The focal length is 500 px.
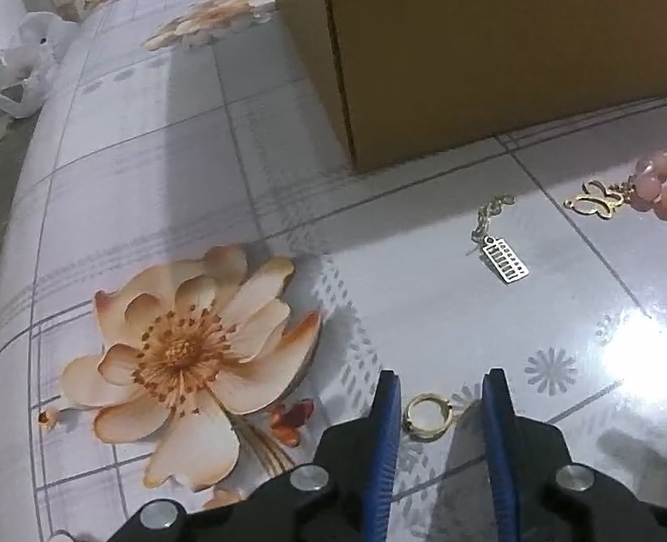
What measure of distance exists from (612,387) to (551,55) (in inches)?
4.77

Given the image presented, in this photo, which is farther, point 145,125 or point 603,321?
point 145,125

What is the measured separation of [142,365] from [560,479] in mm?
126

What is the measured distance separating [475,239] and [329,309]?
0.174 ft

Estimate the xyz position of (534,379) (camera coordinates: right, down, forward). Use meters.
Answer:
(0.054, 0.030, 0.125)

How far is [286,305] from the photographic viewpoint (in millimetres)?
155

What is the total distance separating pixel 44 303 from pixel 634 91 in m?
0.27

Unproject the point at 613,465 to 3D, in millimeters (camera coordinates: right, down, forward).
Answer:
(70, 51, 105)

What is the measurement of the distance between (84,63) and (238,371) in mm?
301

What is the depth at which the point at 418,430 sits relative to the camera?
0.12 meters

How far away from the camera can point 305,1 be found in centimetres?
16.7

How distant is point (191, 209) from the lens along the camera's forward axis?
19.0cm

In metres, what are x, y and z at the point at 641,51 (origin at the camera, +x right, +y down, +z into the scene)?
(0.124, -0.094, 0.162)

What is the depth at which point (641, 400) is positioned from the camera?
4.45 inches

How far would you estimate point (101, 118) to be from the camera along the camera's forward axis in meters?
0.25

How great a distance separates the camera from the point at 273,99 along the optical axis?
0.755 ft

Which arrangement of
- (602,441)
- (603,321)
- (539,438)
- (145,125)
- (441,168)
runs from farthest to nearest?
(145,125) > (441,168) > (603,321) > (602,441) > (539,438)

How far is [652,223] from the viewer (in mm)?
147

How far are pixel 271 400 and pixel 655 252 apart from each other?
0.13 metres

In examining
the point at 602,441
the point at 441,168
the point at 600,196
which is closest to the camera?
the point at 602,441

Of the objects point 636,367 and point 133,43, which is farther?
point 133,43

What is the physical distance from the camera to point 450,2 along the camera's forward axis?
0.13 metres

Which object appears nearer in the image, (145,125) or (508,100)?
(508,100)
